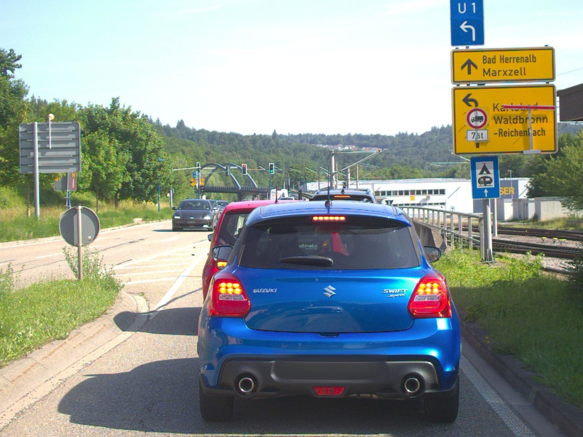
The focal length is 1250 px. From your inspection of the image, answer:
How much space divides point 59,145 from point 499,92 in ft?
144

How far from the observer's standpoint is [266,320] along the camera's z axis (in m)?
7.96

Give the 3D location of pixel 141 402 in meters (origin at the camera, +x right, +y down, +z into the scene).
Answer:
(-1.13, 1.38, 9.40)

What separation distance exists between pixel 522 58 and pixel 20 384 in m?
14.2

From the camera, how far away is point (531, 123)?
21737mm

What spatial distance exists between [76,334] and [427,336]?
5317mm

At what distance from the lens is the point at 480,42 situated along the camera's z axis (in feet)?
71.7

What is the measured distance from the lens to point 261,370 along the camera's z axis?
7.87 meters

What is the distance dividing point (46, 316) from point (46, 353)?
259 cm

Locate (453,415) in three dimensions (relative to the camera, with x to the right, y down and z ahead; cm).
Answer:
(105, 127, 811)

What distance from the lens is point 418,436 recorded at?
806cm

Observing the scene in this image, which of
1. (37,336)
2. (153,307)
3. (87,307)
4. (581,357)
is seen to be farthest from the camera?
(153,307)

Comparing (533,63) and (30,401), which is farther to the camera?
(533,63)

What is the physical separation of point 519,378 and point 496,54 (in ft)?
40.6

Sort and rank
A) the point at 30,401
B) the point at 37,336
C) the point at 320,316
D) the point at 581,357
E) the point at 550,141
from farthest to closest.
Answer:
the point at 550,141 → the point at 37,336 → the point at 581,357 → the point at 30,401 → the point at 320,316

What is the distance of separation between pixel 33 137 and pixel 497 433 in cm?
5692

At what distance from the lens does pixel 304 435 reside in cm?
809

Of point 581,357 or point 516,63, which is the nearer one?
point 581,357

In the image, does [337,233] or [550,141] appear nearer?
[337,233]

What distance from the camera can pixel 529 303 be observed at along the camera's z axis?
46.7 feet

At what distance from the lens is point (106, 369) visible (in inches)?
437

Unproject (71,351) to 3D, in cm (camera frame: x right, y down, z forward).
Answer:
(-203, 122, 1150)

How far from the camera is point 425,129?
71.8 ft
